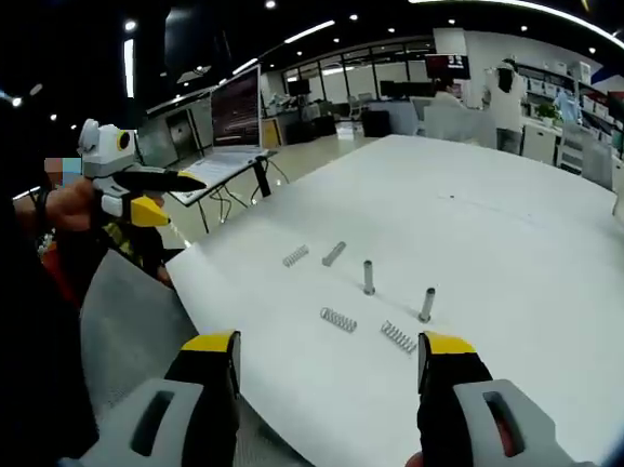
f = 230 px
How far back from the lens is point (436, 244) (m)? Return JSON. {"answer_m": 0.370}
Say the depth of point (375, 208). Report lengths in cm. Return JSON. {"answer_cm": 51.5}
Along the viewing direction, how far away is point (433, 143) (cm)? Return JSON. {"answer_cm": 89.9}
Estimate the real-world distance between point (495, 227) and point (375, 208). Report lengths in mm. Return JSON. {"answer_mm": 281}
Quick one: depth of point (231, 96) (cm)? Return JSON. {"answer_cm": 58.5}
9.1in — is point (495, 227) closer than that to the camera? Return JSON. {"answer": false}
